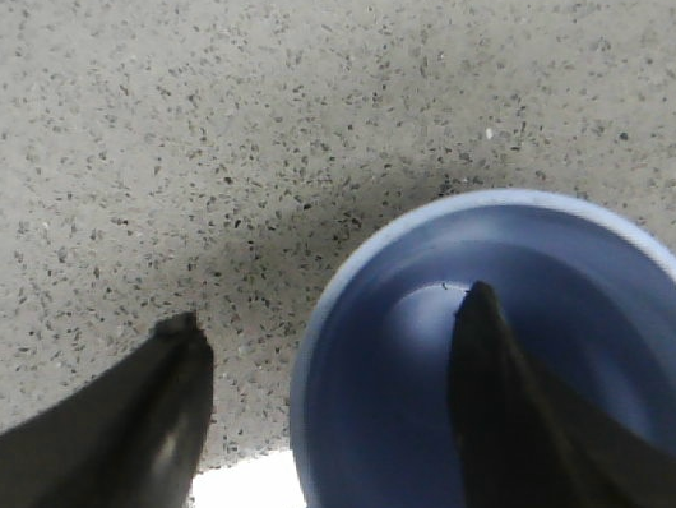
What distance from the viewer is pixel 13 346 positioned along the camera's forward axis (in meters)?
0.23

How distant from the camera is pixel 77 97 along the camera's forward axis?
23.3 centimetres

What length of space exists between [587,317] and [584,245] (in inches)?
1.11

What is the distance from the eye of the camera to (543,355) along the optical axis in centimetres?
17.1

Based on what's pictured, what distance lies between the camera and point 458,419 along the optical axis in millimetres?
119

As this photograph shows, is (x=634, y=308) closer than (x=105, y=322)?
Yes

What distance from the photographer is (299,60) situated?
228mm

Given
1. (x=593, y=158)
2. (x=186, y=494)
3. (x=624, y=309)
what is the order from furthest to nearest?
(x=593, y=158)
(x=624, y=309)
(x=186, y=494)

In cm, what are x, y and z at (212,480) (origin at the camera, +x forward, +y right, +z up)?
(21.7, -4.2, -7.6)

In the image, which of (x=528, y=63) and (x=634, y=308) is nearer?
(x=634, y=308)

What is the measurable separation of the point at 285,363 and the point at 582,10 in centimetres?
16.4

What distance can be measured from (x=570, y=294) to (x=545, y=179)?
0.08 meters

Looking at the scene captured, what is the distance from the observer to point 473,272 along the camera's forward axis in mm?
186

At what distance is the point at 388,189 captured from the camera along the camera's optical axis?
221mm

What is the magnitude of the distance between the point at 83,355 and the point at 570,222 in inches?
6.92

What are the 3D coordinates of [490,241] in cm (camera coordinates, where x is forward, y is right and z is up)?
(15.1, 3.7, 0.3)

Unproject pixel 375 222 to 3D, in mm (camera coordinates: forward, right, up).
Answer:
(220, 13, 11)

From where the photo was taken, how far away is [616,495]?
0.07 m

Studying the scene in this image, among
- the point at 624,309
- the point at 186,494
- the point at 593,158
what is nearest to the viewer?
the point at 186,494

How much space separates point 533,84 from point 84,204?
16.8 cm

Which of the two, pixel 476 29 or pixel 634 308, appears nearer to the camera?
pixel 634 308

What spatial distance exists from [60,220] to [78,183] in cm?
1.5

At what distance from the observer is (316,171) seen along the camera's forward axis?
224mm
